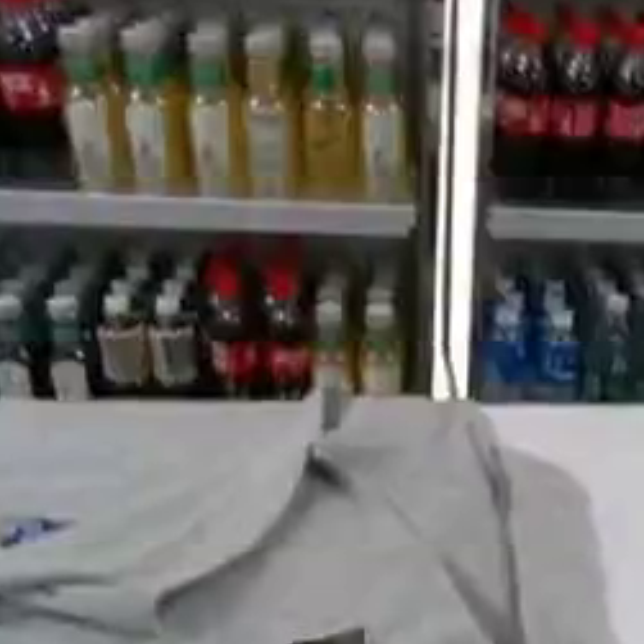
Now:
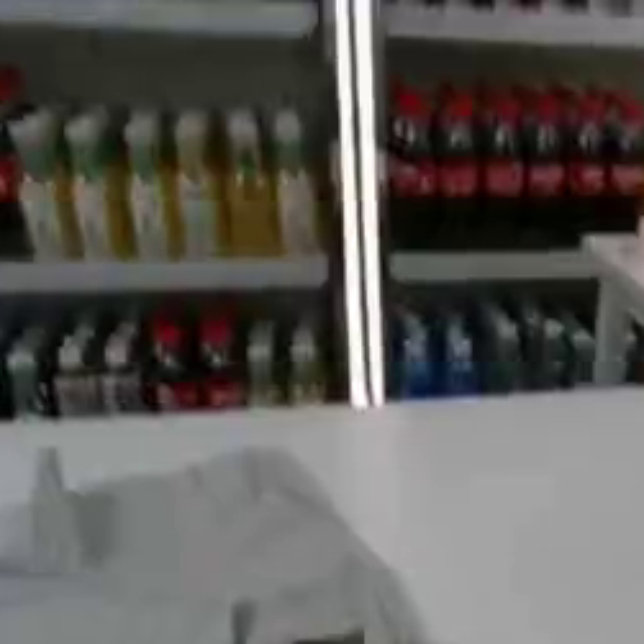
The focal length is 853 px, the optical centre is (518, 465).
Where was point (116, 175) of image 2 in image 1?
[176, 93]
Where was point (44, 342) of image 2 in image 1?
[90, 284]
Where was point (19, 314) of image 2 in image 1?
[64, 249]
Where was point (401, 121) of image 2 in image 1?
[510, 47]
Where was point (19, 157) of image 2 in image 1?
[66, 65]
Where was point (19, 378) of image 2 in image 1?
[60, 324]
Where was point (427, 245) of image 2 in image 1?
[530, 196]
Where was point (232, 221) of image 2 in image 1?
[306, 154]
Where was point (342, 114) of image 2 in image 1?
[441, 34]
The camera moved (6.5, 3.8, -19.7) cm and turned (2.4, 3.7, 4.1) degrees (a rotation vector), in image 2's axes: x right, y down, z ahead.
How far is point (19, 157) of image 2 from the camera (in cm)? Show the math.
Same point in image 1: (66, 65)
Lens distortion: too large to triangulate
Estimated depth: about 120.3 cm
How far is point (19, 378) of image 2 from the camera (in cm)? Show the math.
Same point in image 1: (60, 324)
Lens distortion: small
With the camera's turn undone = (60, 324) rotated by (-2.4, -3.7, -4.1) degrees = (-19, 392)
Shift in x = -19 - 19 = -38 px
Pixels from centre = -19 - 518 = -537 px
Depth = (focal length * move right - pixels from centre * move ahead) / shift = (853 * 6.5 - (-537) * (-19.7)) / (-38) = (5544.5 - 10578.9) / (-38) = -5034.4 / (-38) = 132.5 cm
